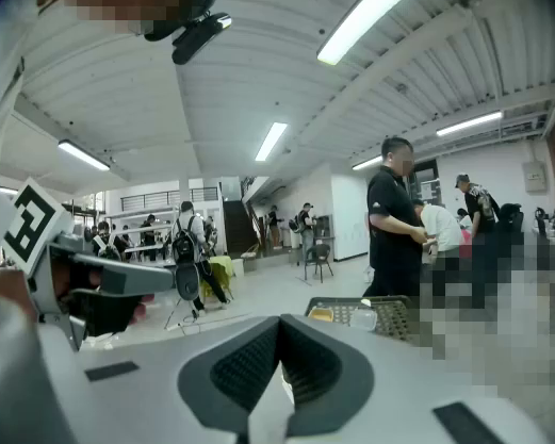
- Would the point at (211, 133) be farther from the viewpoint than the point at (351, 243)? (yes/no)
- no
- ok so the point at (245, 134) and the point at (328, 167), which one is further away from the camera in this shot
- the point at (328, 167)
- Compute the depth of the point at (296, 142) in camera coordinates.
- 10.3 feet
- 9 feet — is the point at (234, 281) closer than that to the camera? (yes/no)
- no
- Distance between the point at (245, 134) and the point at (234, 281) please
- 10.0 feet
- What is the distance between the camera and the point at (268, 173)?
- 14.9 feet
